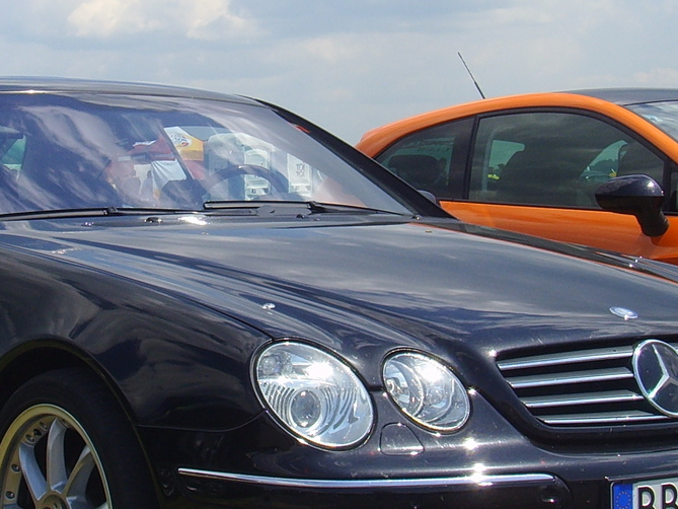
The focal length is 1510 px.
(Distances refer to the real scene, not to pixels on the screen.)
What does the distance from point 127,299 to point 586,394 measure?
3.36 ft

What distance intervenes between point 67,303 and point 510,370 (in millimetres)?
1011

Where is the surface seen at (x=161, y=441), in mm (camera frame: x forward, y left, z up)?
(3130, 368, -387)

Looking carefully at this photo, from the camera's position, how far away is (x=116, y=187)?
4.29 meters

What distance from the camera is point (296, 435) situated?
3021 mm

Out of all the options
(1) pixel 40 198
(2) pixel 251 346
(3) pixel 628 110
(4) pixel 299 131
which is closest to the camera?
(2) pixel 251 346

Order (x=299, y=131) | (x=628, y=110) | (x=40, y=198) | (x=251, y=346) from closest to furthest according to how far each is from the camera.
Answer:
(x=251, y=346), (x=40, y=198), (x=299, y=131), (x=628, y=110)

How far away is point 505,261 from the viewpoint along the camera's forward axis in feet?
13.0

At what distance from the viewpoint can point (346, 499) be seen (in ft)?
9.76

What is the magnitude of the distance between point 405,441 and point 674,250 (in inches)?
125

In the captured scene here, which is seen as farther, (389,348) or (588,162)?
(588,162)

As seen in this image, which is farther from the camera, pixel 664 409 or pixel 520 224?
pixel 520 224

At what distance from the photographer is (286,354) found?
3118 mm

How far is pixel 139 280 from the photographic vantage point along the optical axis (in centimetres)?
341

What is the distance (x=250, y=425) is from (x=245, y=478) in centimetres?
10

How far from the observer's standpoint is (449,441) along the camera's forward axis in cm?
310

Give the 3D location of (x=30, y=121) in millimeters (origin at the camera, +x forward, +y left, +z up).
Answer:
(4418, 914, 395)

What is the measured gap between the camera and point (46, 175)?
4.24 meters

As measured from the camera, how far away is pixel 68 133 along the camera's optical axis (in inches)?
174

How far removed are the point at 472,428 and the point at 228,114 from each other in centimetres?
214

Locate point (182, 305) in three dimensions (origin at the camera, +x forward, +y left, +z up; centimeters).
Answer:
(326, 34, -11)

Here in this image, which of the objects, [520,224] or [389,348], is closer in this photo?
[389,348]

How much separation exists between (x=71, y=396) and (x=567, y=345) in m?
1.10
